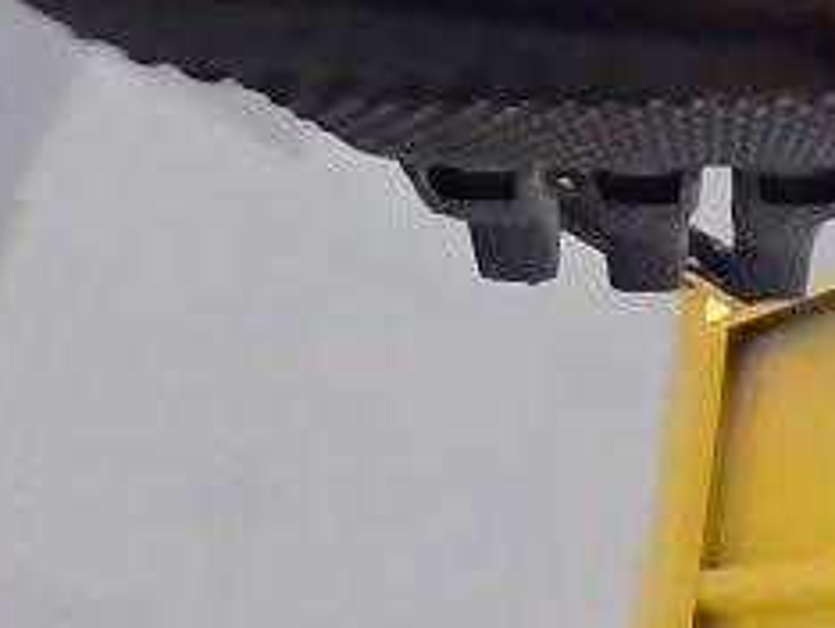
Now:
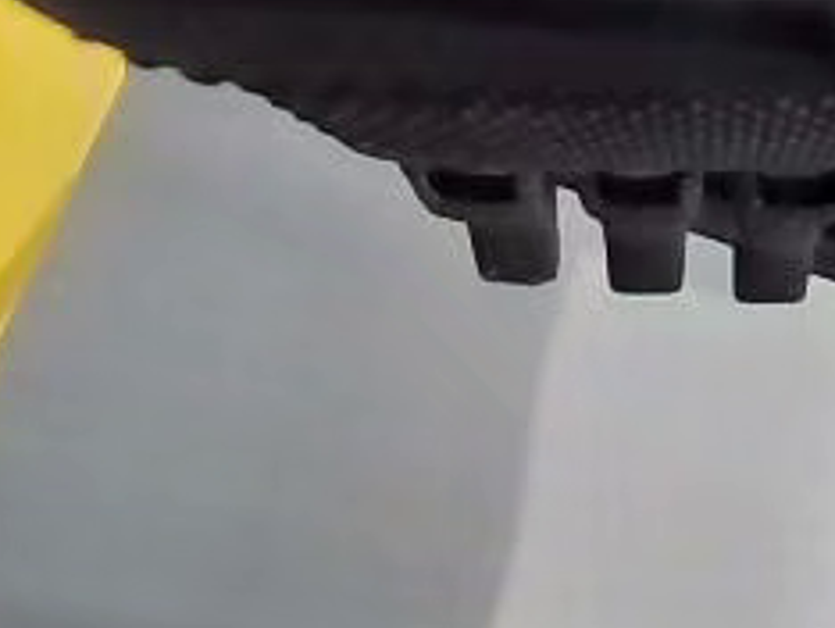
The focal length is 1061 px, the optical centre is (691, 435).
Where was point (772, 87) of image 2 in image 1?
on the gripper
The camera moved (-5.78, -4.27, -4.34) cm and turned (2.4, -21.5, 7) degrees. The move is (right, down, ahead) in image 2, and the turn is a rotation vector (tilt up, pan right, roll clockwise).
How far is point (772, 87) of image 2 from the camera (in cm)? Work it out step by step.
Same point in image 1: it moves with the camera, so can't triangulate
Depth by eye: about 5.5 cm
